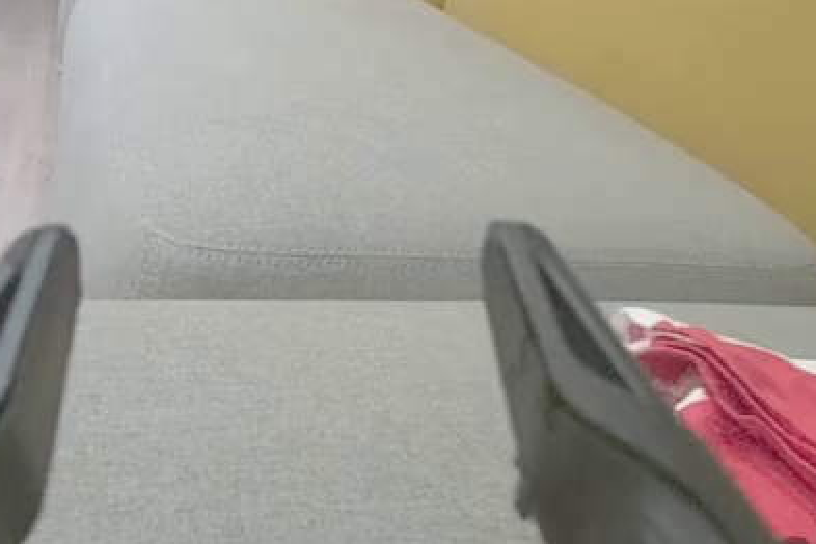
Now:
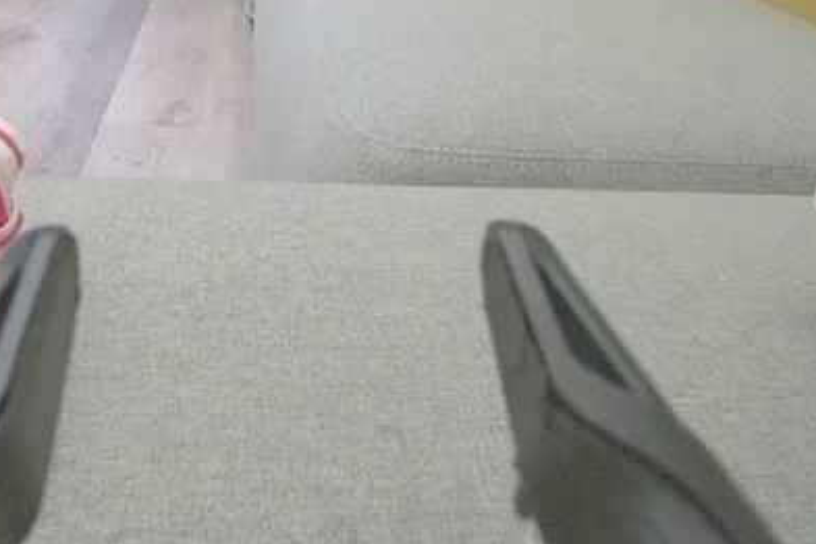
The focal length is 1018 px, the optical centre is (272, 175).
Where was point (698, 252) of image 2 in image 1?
[480, 391]
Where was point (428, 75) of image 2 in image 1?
[221, 162]
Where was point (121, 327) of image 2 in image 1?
out of view
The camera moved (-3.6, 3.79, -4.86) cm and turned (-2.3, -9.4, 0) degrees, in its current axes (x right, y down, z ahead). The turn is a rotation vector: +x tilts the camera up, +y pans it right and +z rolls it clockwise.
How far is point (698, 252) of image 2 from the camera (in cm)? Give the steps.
Match in image 1: (480, 391)
Lens distortion: small
With the camera's turn undone = (480, 391) rotated by (2.3, 9.4, 0) degrees = (659, 358)
Shift in y = 358 - 252 = 106 px
Pixels from centre = 358 - 175 = 183 px
Depth = (focal length × move down - pixels from centre × move ahead) / shift = (1018 × 3.79 - 183 × (-4.86)) / 106 = (3858.22 - (-889.38)) / 106 = 4747.6 / 106 = 44.8 cm
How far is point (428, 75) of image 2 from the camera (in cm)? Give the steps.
Match in image 1: (221, 162)
Lens distortion: small
With the camera's turn undone = (221, 162) rotated by (2.3, 9.4, 0) degrees = (389, 121)
Shift in y = 121 - 75 = 46 px
Pixels from centre = 121 - 175 = -54 px
Depth = (focal length × move down - pixels from centre × move ahead) / shift = (1018 × 3.79 - (-54) × (-4.86)) / 46 = (3858.22 - 262.44) / 46 = 3595.78 / 46 = 78.2 cm
